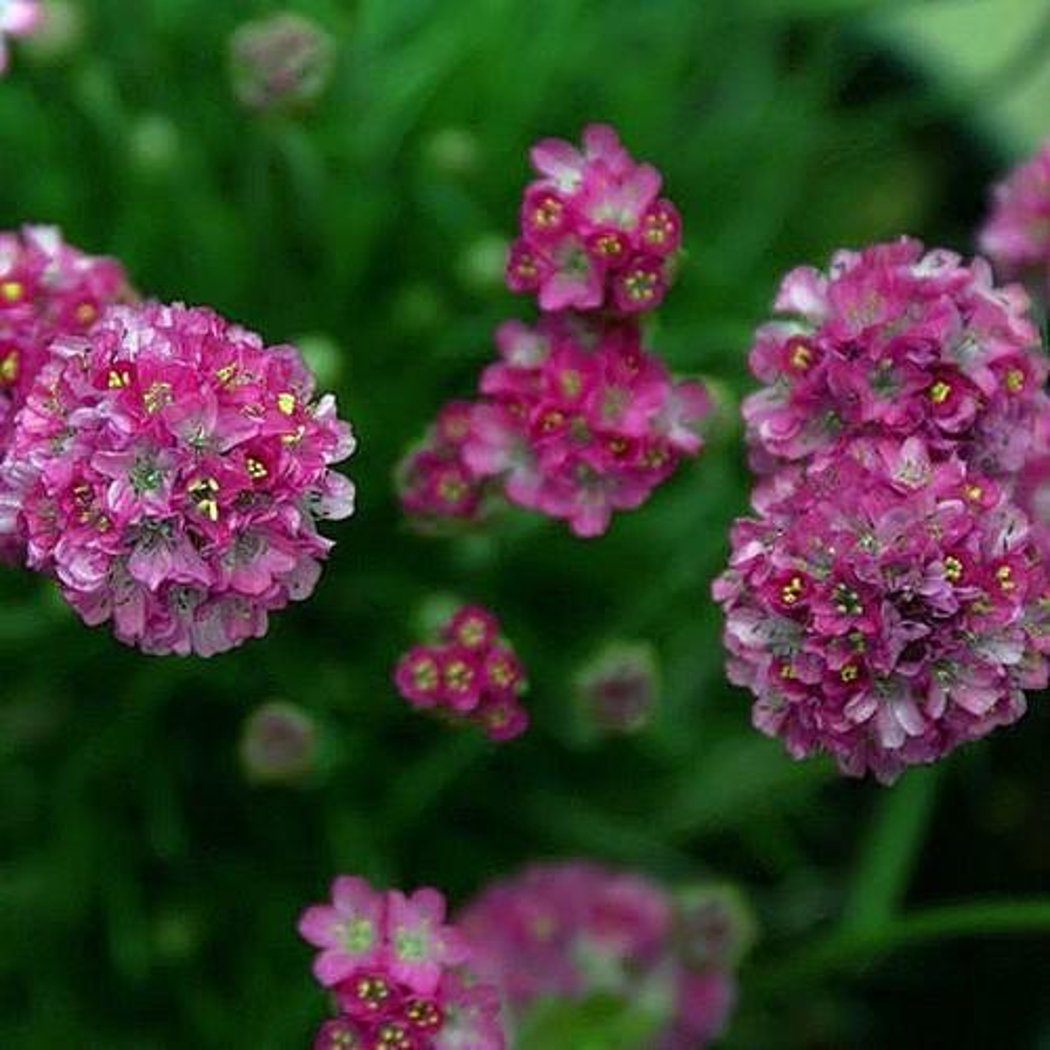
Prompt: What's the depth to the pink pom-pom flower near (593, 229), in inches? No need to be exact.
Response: About 8in from the camera.

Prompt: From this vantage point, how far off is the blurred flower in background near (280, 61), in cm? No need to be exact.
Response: 25cm, roughly.

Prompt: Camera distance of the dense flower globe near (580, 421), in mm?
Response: The dense flower globe near (580, 421) sits about 219mm away.

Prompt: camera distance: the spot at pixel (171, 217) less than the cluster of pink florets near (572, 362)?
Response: No.

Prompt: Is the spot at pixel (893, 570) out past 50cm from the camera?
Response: No.

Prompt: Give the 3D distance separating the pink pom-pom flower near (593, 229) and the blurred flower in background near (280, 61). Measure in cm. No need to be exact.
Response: I'd say 5cm.

